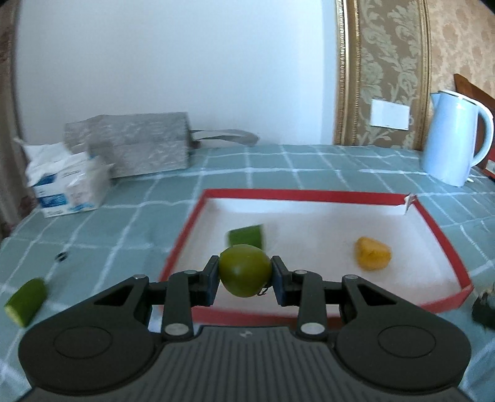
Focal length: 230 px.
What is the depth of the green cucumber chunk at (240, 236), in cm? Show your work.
True size: about 3.5 cm
Opposite edges: (227, 237), (262, 236)
Size in the image = sqrt((262 - 227)^2 + (237 - 236)^2) = 35 px
Distance from the camera = focal length * true size / size in the image = 230 * 3.5 / 35 = 23.0 cm
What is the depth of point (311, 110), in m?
0.70
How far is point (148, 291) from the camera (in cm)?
8.7
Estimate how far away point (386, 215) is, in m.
0.30
